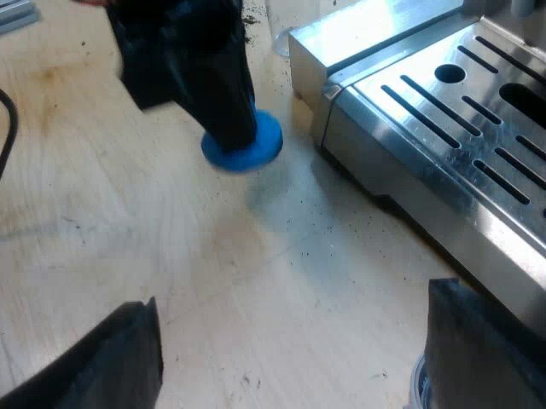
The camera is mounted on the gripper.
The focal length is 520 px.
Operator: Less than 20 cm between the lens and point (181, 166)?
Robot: No.
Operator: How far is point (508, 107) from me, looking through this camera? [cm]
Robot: 30.2 cm.
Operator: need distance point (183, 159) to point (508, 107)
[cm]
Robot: 21.4 cm.
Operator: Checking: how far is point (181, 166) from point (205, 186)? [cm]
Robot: 2.7 cm.
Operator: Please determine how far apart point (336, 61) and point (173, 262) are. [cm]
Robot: 16.8 cm.
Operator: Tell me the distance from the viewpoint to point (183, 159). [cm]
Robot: 37.4 cm.
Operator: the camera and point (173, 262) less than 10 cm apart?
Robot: No.
